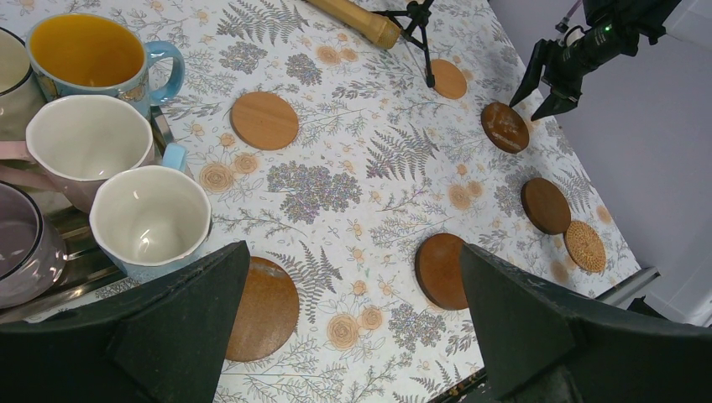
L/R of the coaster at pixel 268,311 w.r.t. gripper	left
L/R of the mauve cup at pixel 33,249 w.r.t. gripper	left
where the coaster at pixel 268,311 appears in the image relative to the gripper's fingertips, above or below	below
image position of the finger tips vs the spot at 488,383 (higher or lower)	higher
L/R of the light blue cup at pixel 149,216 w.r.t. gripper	left
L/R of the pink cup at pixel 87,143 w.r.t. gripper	left
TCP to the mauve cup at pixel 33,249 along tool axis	6.4 cm
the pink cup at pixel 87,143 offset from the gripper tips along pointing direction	17.2 cm
